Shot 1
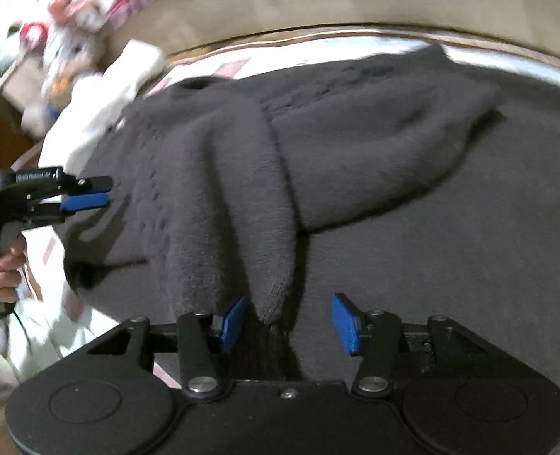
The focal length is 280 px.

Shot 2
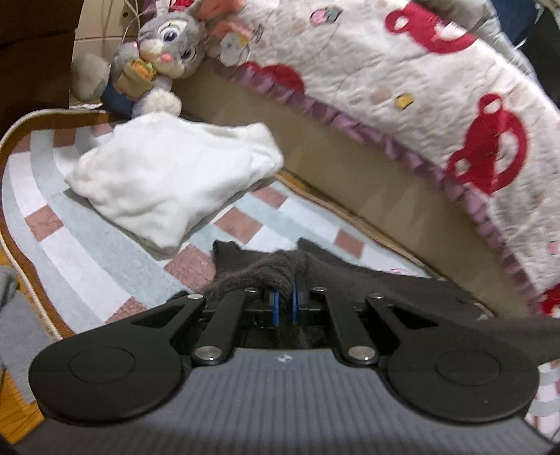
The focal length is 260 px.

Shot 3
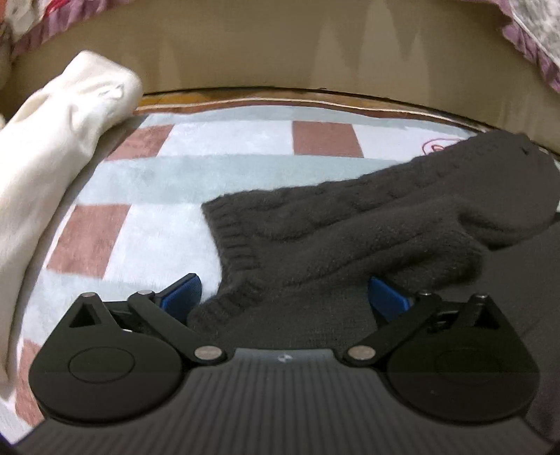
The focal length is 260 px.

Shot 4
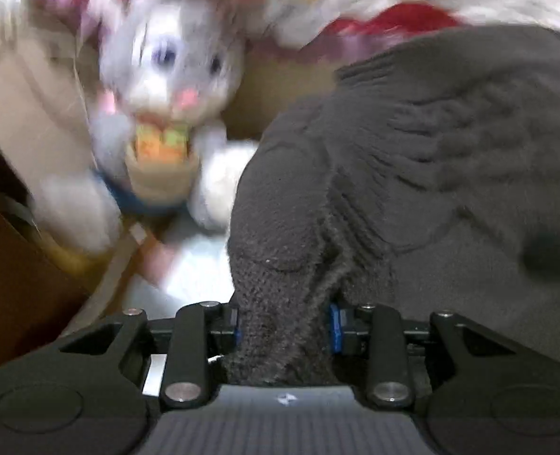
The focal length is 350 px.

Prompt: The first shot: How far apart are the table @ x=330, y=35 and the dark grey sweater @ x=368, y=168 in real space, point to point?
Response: About 311 mm.

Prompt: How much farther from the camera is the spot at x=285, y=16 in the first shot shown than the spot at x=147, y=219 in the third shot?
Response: 200 mm.

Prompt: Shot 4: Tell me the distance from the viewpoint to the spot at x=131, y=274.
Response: About 465 mm.

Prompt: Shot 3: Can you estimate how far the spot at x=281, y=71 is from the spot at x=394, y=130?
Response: About 174 mm.

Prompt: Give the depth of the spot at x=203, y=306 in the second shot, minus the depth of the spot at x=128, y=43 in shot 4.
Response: -261 mm.

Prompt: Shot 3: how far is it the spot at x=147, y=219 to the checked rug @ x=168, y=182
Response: About 40 mm.

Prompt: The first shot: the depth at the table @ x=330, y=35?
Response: About 364 mm.

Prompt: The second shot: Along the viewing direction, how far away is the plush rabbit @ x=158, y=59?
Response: About 503 mm.

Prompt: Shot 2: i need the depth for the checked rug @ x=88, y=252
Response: About 296 mm.

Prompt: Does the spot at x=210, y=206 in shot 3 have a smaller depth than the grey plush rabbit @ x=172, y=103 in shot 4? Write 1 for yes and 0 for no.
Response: 1

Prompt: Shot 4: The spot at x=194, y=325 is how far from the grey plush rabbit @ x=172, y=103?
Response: About 353 mm.

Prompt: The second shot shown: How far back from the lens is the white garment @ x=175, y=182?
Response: About 374 mm.

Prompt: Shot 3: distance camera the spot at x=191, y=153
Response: About 230 mm.

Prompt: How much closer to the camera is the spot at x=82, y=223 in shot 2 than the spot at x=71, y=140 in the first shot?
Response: 134 mm.

